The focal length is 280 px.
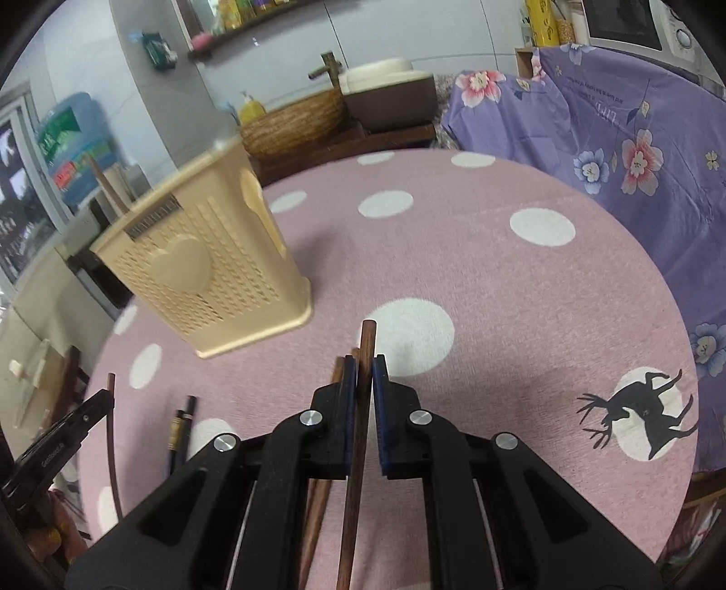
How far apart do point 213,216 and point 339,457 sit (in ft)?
0.51

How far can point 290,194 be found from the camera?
1.547 ft

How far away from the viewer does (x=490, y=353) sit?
0.17 meters

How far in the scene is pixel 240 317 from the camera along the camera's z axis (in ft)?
0.72

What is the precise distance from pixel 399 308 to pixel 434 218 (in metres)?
0.13

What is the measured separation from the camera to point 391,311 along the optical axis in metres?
0.22

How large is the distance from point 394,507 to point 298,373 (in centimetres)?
12.0

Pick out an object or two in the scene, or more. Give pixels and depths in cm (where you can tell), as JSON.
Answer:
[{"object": "dark brown chopstick", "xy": [367, 340]}, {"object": "basket", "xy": [203, 272], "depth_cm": 17.9}]

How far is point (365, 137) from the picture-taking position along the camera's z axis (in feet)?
2.03

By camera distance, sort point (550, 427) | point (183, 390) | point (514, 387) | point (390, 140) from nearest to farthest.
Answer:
point (550, 427), point (514, 387), point (183, 390), point (390, 140)

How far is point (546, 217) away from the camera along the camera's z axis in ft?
0.79

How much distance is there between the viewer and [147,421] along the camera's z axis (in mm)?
202

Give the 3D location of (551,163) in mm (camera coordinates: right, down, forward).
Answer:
(446, -307, 498)

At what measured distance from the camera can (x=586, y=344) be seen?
14.3 cm

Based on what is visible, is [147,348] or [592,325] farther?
[147,348]

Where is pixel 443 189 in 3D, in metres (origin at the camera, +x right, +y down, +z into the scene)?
(0.102, -0.133, 0.329)

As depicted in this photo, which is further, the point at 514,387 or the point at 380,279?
the point at 380,279

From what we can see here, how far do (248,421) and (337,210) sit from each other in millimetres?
281
